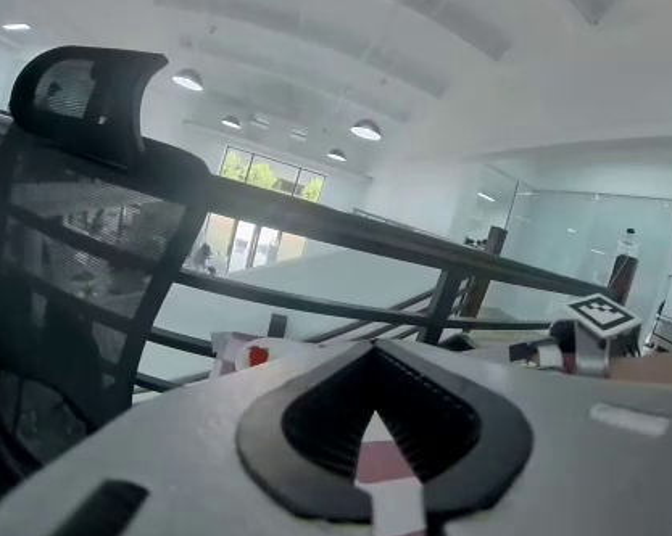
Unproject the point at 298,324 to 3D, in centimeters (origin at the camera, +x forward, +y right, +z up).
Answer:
(230.9, -34.7, -53.0)

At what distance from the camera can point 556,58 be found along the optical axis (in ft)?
5.04

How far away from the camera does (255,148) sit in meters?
5.82

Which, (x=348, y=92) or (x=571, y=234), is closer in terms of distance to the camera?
(x=571, y=234)

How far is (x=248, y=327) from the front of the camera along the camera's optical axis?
2.14 metres

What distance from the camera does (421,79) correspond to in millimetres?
3530

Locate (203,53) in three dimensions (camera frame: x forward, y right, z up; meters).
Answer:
(3.699, -2.960, 4.333)

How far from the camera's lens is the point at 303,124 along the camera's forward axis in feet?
18.41

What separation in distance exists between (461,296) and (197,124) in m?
7.07

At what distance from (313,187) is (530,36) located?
18.640 ft

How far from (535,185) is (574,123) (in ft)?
8.21

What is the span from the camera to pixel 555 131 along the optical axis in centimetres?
175.3

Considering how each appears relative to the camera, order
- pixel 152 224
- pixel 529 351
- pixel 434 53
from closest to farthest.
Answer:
pixel 529 351 < pixel 152 224 < pixel 434 53

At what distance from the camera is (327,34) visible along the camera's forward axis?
3045mm

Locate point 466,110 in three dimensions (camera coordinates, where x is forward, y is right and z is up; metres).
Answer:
(3.126, 2.115, 2.552)

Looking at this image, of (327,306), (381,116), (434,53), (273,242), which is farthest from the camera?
(273,242)

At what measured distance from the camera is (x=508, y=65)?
7.372 feet

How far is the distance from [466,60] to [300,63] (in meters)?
3.15

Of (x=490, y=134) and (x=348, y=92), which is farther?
(x=348, y=92)

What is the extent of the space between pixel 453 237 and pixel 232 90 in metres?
5.86

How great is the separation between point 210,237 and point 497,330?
21.517 feet

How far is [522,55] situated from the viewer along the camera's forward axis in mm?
1986
